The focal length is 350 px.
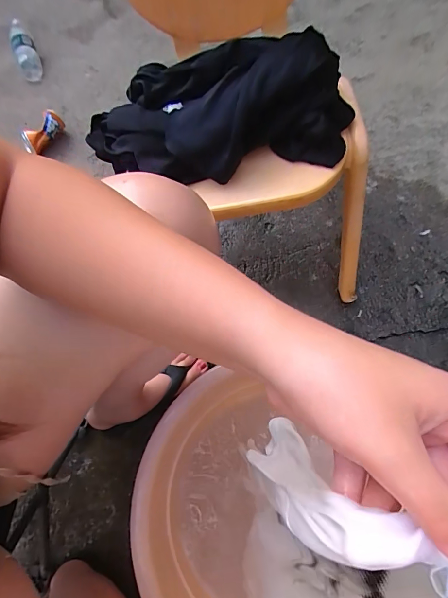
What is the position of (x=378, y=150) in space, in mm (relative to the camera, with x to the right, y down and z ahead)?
(331, -317, 780)

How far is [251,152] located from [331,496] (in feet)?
1.299

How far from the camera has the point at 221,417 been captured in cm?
58.9

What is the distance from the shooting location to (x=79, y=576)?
48.7 cm

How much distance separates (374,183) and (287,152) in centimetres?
39.0

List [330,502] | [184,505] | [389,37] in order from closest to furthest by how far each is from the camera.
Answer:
[330,502] < [184,505] < [389,37]

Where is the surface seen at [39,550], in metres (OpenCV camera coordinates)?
(-0.298, 0.405, 0.545)

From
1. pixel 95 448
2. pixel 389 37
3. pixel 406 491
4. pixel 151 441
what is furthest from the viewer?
pixel 389 37

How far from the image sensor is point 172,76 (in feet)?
1.504

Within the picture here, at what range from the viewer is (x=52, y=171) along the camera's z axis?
239 mm

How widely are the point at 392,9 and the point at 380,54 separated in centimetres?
14.4

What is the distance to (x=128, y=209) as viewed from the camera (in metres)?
0.230

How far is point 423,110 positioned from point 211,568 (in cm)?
95.7

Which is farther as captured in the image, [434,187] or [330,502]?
[434,187]

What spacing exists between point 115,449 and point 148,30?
0.963m

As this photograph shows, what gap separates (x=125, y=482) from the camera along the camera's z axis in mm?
604

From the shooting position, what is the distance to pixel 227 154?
443mm

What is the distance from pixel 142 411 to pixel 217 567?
260 millimetres

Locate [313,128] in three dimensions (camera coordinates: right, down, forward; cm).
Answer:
(10.8, -20.5, 44.0)

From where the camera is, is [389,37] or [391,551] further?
[389,37]

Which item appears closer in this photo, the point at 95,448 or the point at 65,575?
the point at 65,575

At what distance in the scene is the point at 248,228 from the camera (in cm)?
79.3

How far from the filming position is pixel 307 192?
0.459 meters
